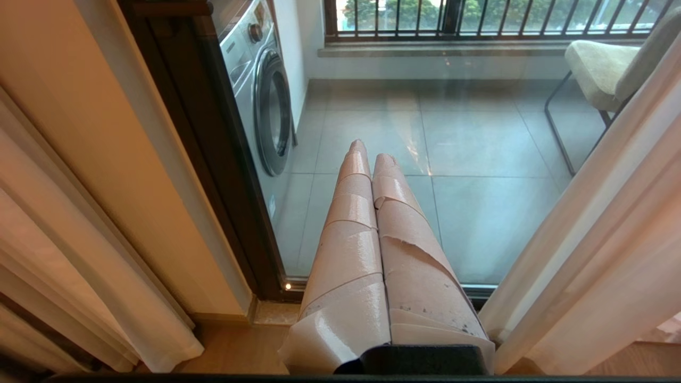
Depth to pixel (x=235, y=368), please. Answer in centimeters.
108.4
